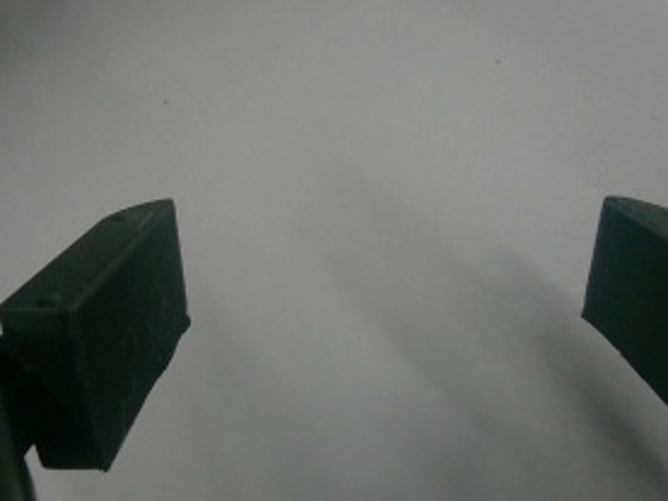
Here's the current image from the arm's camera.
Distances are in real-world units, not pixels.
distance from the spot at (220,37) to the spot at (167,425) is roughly 13.1 cm
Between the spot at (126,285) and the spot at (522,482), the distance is 9.1 cm.
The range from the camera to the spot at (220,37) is 18.7 cm.
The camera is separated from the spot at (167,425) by 14.3 cm.
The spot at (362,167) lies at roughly 15.1 cm from the camera.
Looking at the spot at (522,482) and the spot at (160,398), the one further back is the spot at (160,398).
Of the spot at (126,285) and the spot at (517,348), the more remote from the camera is the spot at (517,348).
